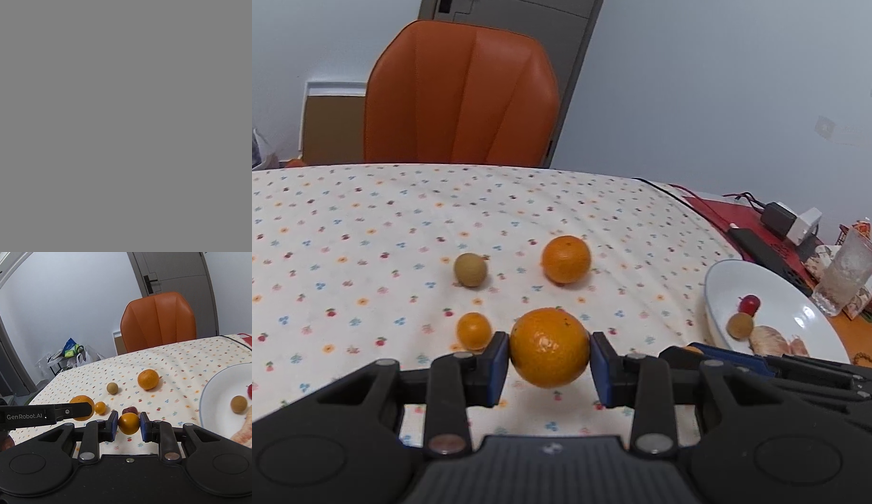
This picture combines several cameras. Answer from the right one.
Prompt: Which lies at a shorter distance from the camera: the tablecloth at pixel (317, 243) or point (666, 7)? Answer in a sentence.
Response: The tablecloth at pixel (317, 243) sits closer.

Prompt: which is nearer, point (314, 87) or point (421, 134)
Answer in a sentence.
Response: It's point (421, 134).

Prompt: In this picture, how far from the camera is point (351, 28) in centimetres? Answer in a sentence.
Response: It's 117.9 cm away.

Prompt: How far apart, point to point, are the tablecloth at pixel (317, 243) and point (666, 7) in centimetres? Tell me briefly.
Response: Around 151.9 cm.

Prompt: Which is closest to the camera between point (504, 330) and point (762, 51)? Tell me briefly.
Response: Point (504, 330), it seems.

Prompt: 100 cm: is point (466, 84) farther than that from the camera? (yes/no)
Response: no

